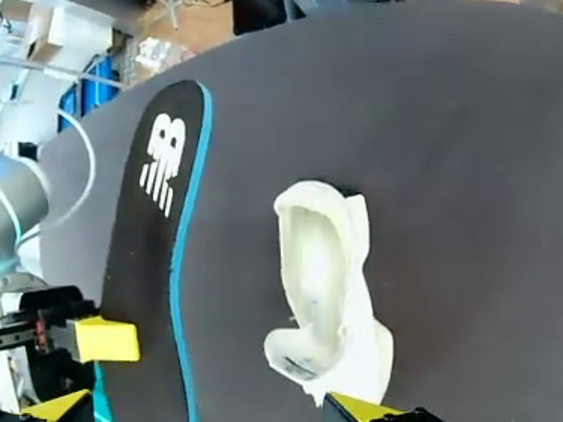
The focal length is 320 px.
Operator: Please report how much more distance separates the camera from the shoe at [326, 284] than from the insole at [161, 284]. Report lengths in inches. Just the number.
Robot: 7.3
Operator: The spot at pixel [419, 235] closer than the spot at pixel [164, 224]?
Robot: No.
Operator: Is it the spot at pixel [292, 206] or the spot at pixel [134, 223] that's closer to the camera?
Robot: spot at pixel [134, 223]
